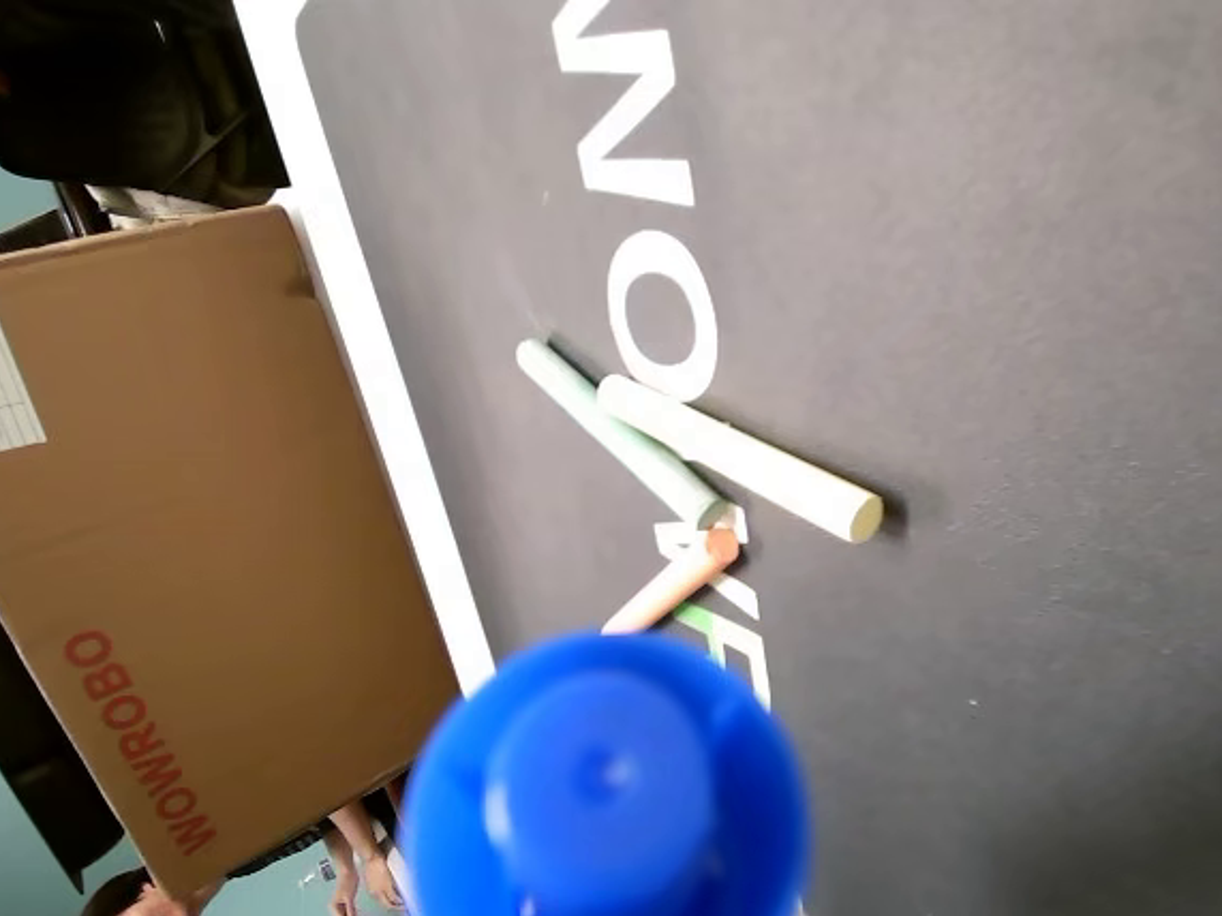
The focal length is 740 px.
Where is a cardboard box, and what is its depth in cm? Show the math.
Position in the image: (167, 536)
Endpoints: (79, 241), (292, 837)
Size in pixels = sqrt((292 - 79)^2 + (837 - 241)^2) = 633 px
Real size: about 39.6 cm
Distance = focal length * real size / size in pixels = 740 * 39.6 / 633 = 46.3 cm
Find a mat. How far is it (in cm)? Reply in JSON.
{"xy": [1090, 324], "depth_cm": 9.8}
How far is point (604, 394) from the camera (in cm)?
18.3
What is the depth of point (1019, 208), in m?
0.100
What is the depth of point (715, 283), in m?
0.151
